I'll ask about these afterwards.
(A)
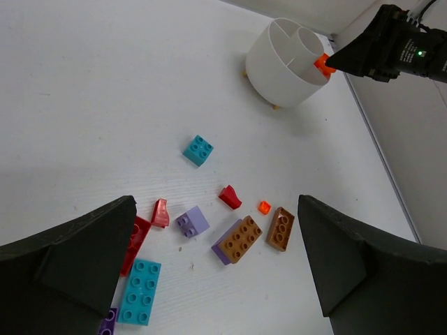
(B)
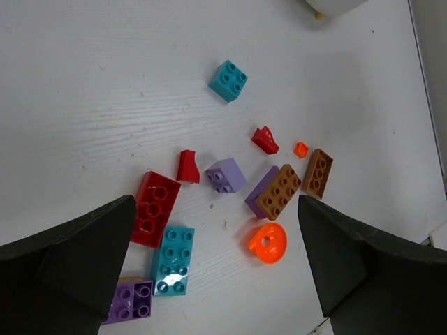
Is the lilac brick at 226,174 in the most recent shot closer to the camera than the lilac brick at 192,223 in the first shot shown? yes
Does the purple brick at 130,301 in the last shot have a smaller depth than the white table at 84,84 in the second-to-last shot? yes
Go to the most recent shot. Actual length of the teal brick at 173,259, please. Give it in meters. 0.064 meters
